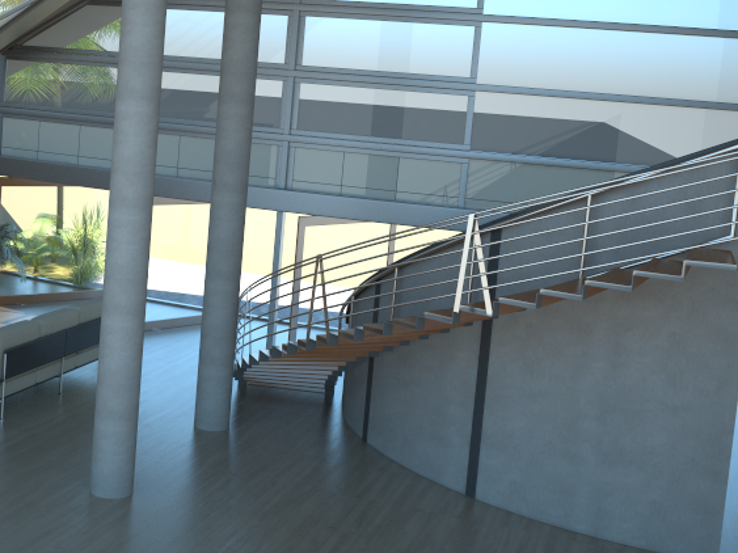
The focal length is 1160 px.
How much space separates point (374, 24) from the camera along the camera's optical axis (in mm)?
15364

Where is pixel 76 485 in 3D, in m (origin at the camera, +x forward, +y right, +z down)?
(10.30, -2.60, 1.86)

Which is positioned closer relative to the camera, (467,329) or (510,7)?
(467,329)

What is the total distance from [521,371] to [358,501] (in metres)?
1.88

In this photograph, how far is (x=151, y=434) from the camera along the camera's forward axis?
39.3ft

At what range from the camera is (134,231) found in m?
9.72

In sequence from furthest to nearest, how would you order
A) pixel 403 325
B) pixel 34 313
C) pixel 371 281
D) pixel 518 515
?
pixel 34 313 → pixel 371 281 → pixel 518 515 → pixel 403 325

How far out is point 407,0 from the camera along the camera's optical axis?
15.2 m

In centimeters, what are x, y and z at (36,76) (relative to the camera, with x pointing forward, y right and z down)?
(1710, -503, -302)

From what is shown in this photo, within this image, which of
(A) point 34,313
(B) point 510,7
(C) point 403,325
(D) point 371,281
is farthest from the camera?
(A) point 34,313

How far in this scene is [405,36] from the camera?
15299 millimetres

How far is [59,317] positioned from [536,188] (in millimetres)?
6343

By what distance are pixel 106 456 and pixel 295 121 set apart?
696 cm

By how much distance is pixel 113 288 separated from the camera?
9791 millimetres

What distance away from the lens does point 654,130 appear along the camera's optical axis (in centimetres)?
1504

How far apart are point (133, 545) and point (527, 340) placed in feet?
12.8

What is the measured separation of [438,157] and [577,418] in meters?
5.78

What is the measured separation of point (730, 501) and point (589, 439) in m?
2.32

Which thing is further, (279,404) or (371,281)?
(279,404)

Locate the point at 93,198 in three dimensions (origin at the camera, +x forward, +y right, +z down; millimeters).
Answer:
(18311, -4409, -1243)

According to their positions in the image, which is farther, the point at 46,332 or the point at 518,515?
the point at 46,332

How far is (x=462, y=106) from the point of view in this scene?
15.3m

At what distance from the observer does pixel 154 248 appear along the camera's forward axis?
16537 mm
